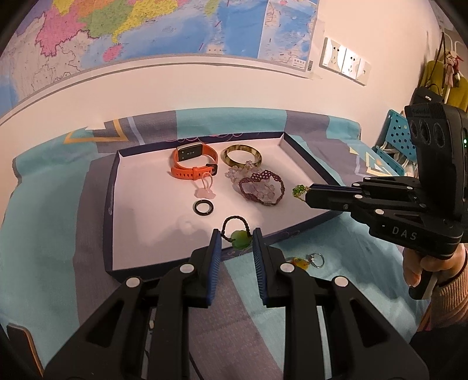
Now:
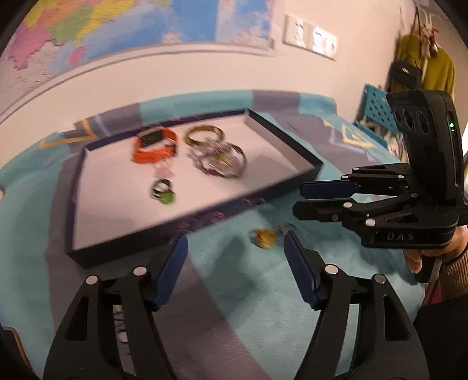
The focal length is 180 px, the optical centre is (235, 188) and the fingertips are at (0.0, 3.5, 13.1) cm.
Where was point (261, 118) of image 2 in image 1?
[297, 144]
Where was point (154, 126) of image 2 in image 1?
[193, 140]
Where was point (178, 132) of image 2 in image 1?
[218, 150]
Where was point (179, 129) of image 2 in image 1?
[218, 146]
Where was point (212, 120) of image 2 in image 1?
[248, 140]
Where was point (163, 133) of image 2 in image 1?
[203, 149]
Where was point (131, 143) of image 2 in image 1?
[168, 155]
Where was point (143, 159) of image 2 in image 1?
[182, 175]
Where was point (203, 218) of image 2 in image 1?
[246, 247]
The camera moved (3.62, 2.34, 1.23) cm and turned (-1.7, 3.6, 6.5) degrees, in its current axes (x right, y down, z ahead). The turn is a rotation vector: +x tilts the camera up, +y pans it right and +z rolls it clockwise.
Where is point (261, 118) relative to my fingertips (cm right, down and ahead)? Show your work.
Match in image 1: (297, 144)
Lens distortion: too large to triangulate
Estimated depth ≈ 29.4 cm
Right of the camera ≈ 4.6 cm
Down from the camera ≈ -12.2 cm
From the fingertips = (right, down, depth) − fingertips = (4.6, -12.2, 29.4) − (0.0, 3.5, 13.1) = (4.6, -15.7, 16.3) cm
Between the fingers? no
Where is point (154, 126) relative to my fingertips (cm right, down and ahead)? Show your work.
Match in image 1: (193, 140)
Lens distortion: too large to triangulate
Estimated depth ≈ 24.6 cm
Right of the camera ≈ -12.6 cm
Down from the camera ≈ -9.6 cm
From the fingertips = (right, down, depth) − fingertips = (-12.6, -9.6, 24.6) − (0.0, 3.5, 13.1) = (-12.6, -13.1, 11.5) cm
Between the fingers? no
